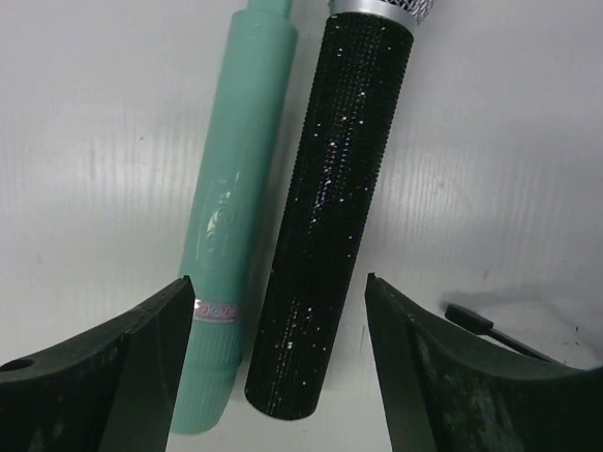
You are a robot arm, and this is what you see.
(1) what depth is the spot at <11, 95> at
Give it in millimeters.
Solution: 218
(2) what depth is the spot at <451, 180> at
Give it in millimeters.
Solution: 212
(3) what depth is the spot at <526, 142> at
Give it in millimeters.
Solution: 207
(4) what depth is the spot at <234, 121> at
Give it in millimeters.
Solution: 184
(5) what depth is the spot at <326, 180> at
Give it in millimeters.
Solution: 177
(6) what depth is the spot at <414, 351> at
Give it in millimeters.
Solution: 89
